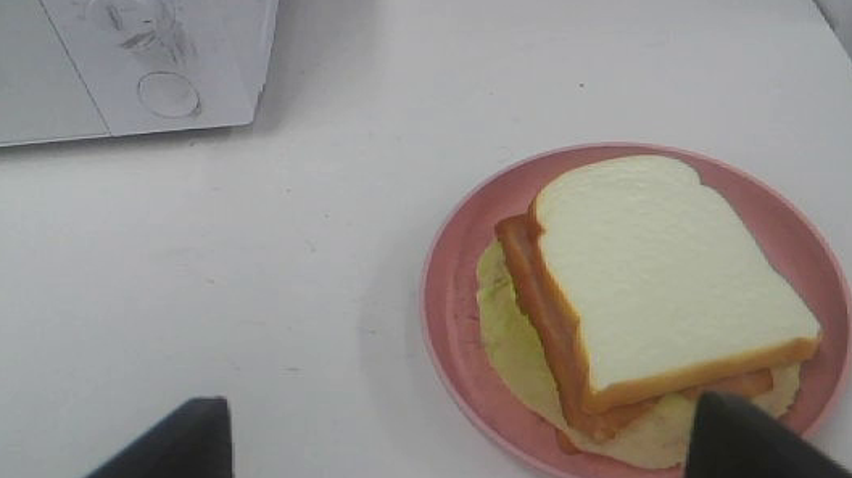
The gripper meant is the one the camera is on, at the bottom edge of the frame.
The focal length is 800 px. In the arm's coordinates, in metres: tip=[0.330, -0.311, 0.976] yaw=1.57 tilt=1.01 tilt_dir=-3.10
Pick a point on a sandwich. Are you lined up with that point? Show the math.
Sandwich: at (653, 298)
Spot straight below the gripper: below the image
Gap right in the image ≈ 0.080 m
Gap up in the image ≈ 0.154 m
Image right, in the arm's axes = (cos(yaw), sin(yaw)) = (cos(1.57), sin(1.57)) = (0.001, 1.000)
Image up, in the arm's axes = (-sin(yaw), cos(yaw)) = (-1.000, 0.001)
Move = gap right × image right + gap up × image up = 0.080 × (0.001, 1.000) + 0.154 × (-1.000, 0.001) = (-0.154, 0.080) m
Target = tip + move = (0.330, -0.311) + (-0.154, 0.080) = (0.176, -0.231) m
Distance to move = √((-0.154)² + 0.080²) = 0.174 m
Lined up (within 0.02 m)? 0.174 ≥ 0.02, so no
